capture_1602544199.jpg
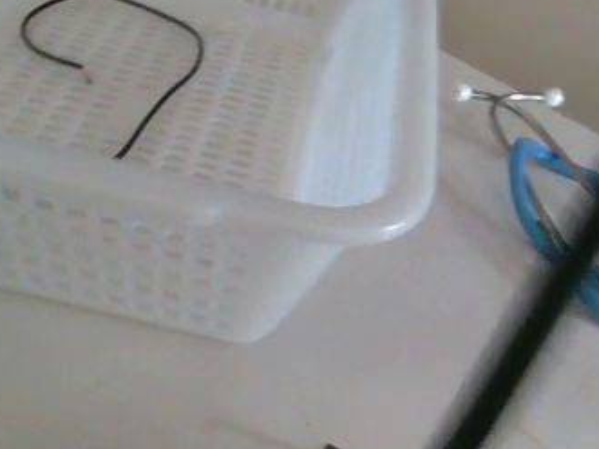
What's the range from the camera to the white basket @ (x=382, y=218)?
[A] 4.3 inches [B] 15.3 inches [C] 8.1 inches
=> C
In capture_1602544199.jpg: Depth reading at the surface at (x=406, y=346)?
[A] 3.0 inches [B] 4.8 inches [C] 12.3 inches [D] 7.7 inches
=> C
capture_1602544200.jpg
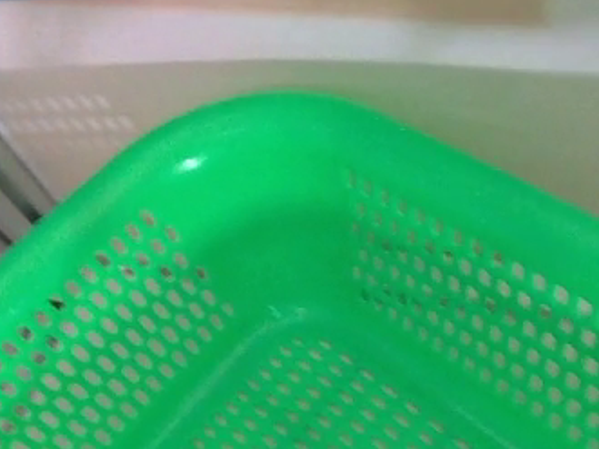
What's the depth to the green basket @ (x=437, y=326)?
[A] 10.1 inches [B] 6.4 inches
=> A
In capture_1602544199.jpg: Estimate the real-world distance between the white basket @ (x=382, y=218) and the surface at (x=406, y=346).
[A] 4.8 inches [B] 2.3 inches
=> A
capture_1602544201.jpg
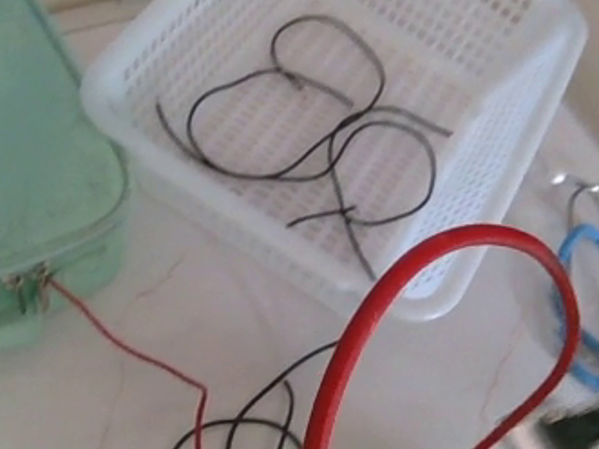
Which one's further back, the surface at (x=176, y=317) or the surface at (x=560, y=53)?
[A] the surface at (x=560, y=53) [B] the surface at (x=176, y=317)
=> A
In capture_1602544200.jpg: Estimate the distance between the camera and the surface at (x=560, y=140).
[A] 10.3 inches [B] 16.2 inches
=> A
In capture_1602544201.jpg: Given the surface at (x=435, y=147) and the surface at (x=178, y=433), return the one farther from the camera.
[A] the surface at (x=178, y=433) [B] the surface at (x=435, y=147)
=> B
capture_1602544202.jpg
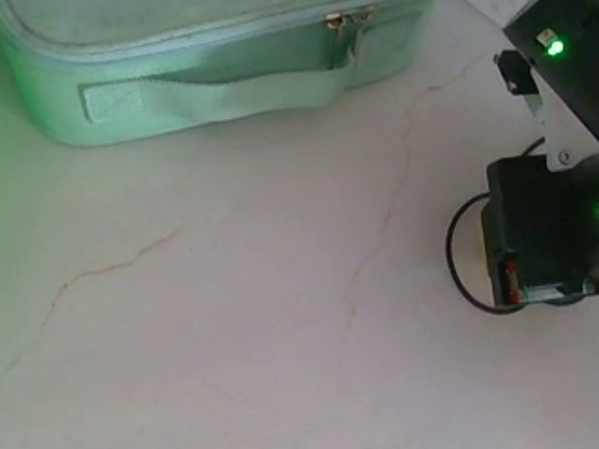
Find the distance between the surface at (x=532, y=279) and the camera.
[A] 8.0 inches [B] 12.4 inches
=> B
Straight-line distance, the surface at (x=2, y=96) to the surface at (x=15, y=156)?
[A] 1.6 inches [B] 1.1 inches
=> A
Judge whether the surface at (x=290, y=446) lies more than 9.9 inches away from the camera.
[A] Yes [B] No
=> A
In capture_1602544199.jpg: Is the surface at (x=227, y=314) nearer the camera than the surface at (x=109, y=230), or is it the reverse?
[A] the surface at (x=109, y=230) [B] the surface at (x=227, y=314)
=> A
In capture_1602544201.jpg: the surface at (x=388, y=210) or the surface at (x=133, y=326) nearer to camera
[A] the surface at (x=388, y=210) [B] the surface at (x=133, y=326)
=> B
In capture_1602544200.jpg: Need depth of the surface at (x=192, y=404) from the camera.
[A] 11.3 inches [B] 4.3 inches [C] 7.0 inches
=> A
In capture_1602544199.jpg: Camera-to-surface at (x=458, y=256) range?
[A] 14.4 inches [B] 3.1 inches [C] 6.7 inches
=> A
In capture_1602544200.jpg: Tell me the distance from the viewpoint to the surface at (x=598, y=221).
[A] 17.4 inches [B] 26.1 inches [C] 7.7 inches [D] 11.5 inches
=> C
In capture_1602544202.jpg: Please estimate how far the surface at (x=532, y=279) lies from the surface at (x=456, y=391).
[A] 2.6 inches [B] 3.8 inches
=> B
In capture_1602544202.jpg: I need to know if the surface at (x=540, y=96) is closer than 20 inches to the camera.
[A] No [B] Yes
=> B
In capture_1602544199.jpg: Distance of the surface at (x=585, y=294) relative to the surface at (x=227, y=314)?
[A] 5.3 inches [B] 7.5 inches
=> B
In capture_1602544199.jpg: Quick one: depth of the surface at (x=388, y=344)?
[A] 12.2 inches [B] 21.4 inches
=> A
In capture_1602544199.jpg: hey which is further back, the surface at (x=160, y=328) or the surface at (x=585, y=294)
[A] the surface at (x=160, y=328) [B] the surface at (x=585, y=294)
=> B
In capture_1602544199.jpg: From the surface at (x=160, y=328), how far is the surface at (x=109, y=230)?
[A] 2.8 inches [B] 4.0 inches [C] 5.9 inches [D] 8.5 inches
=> A
